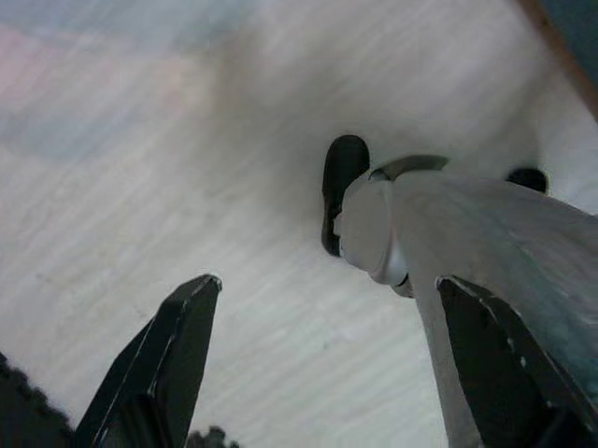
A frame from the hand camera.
If I'm looking through this camera, how far away is the pale wooden floor at (140, 186)?
(A) 100 cm (B) 32 cm (C) 177 cm (D) 57 cm
Answer: D
How far is the surface at (299, 369) from me, looking through this camera?
(A) 238 cm (B) 65 cm (C) 124 cm (D) 454 cm
Answer: B
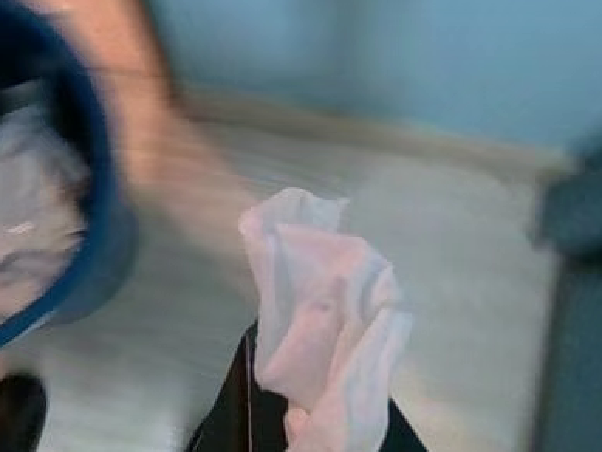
If I'm looking through this camera, how far away is the pale floor at (471, 267)?
(A) 72 cm (B) 44 cm (C) 120 cm (D) 199 cm
Answer: A
How far is the white tissue at (330, 344) from me, looking through this camera?
(A) 4 cm (B) 7 cm
Answer: B
